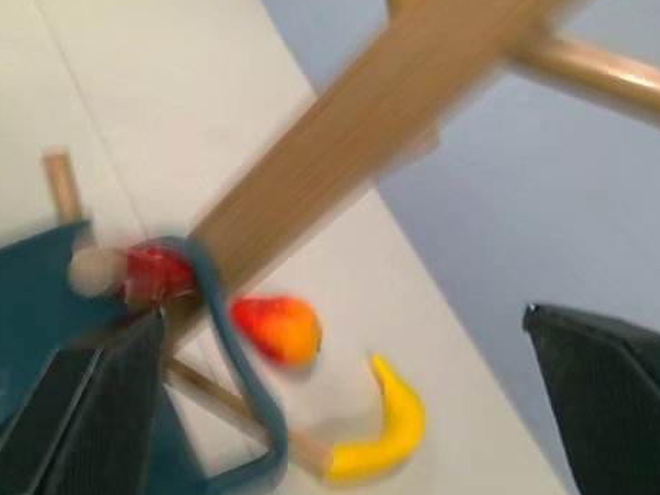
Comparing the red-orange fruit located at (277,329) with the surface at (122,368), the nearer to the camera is the surface at (122,368).
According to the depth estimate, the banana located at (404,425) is 431 mm from the camera.
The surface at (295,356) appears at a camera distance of 400 mm.
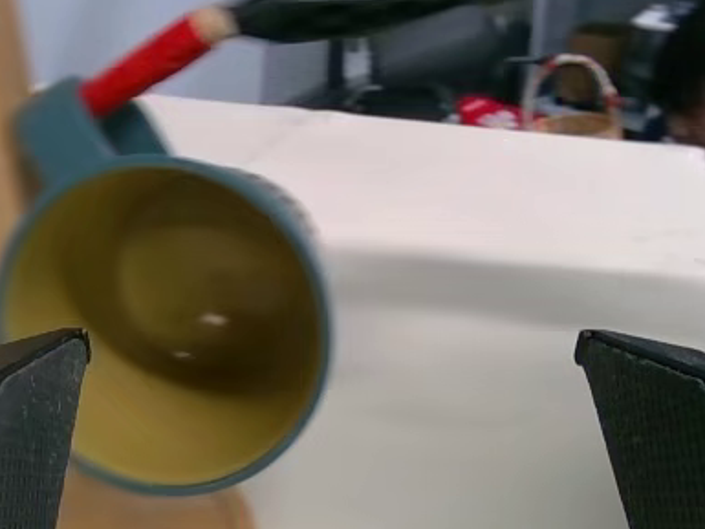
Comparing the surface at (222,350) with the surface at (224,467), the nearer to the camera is the surface at (224,467).
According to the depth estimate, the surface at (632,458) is 92 mm from the camera.
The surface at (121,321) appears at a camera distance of 213 mm.
